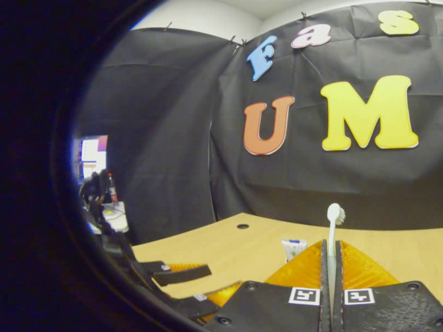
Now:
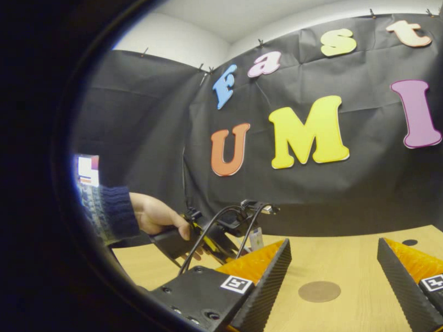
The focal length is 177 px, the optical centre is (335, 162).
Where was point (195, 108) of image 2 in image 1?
[226, 80]
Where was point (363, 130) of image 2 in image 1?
[433, 118]
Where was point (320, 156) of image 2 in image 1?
[384, 141]
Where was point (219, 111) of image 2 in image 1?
[254, 83]
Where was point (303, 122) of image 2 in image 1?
[365, 100]
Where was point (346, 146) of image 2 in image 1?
[415, 133]
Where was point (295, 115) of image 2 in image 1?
[354, 91]
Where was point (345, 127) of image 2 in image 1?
[414, 112]
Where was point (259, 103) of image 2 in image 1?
[306, 75]
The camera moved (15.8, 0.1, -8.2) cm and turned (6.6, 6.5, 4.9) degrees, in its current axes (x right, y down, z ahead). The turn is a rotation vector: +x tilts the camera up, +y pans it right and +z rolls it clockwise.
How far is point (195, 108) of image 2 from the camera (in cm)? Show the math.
In image 1: (226, 80)
Lens distortion: too large to triangulate
Depth by eye ~ 96.8 cm
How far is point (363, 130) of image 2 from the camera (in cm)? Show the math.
In image 1: (433, 118)
Lens distortion: too large to triangulate
Depth by eye ~ 65.8 cm
